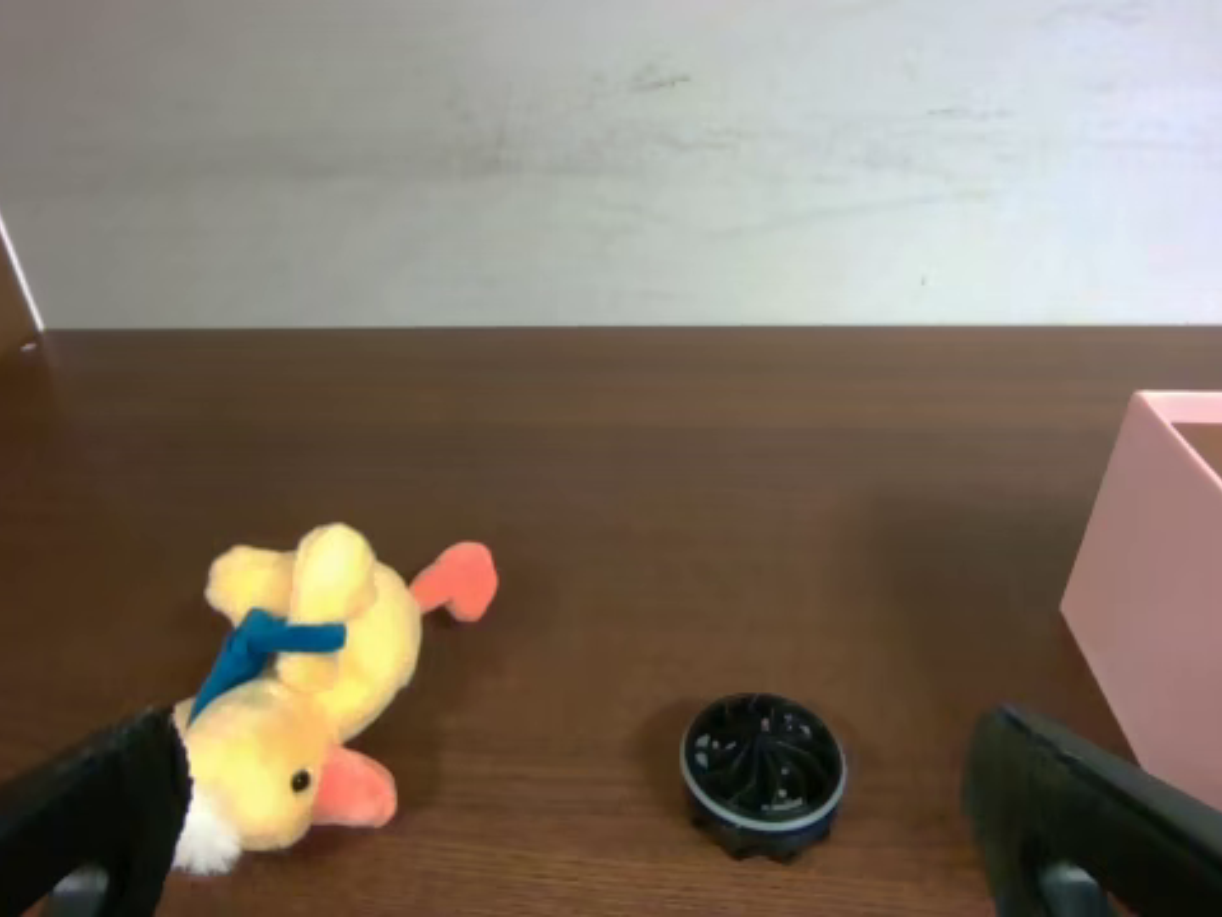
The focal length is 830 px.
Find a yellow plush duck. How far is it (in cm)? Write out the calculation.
Location: (319, 607)
Endpoints: (288, 845), (363, 538)
Size in the image = √((363 − 288)² + (845 − 538)²) = 316 px
Physical size ≈ 9.9 cm
Depth = focal length × physical size / size in the image = 830 × 9.9 / 316 = 26.0 cm
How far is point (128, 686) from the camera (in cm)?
33.9
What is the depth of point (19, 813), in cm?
6.9
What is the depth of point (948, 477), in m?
0.434
